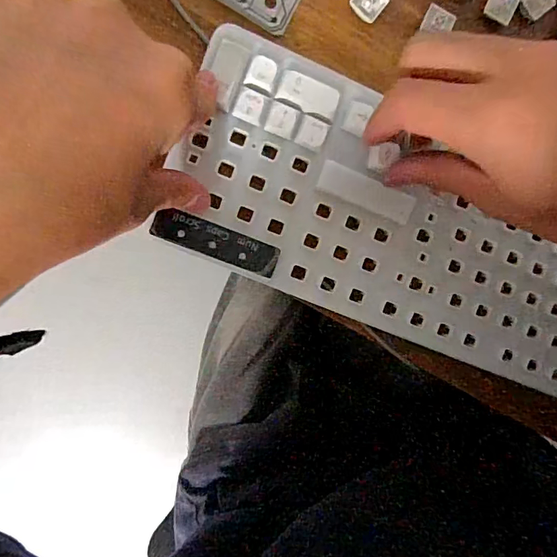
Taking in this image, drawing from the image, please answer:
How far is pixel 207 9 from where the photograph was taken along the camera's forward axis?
251 millimetres

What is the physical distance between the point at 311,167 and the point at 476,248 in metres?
0.114

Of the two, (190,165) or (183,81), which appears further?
(190,165)

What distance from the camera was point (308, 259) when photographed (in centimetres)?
26.1

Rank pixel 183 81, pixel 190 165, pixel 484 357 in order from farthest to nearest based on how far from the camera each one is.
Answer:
pixel 484 357
pixel 190 165
pixel 183 81

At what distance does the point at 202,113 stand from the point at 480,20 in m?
0.179

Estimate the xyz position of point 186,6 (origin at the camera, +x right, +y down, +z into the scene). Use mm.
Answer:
(-51, -151, 251)

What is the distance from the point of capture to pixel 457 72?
18.2 cm

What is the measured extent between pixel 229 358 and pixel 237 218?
0.724ft

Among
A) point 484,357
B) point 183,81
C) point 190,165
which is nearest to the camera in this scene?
point 183,81

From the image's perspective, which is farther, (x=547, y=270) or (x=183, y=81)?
(x=547, y=270)

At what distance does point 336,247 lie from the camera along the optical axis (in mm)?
262

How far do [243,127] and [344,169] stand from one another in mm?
62

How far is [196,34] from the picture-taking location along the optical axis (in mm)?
254

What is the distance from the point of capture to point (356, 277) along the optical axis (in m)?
0.265

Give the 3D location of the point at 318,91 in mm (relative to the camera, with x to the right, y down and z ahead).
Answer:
(23, -105, 249)

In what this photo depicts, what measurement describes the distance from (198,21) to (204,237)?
122 millimetres

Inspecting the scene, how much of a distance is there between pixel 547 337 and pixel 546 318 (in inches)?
0.50

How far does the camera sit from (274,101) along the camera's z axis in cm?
25.1

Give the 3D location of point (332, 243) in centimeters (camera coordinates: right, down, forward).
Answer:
(3.2, -2.1, 26.2)

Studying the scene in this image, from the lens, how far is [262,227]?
25.7 cm

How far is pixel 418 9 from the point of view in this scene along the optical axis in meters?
0.265
